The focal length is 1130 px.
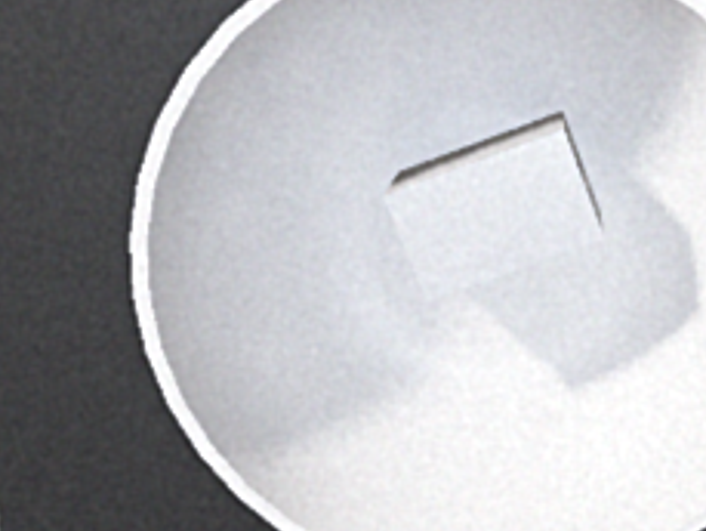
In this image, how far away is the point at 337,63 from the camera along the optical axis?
0.232 m

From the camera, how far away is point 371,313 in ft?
0.847

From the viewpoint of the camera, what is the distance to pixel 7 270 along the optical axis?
275 mm

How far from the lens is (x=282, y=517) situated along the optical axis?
0.779ft

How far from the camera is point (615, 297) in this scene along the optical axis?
24.7 centimetres

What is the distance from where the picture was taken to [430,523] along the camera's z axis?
0.246 m

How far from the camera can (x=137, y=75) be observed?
0.255 meters
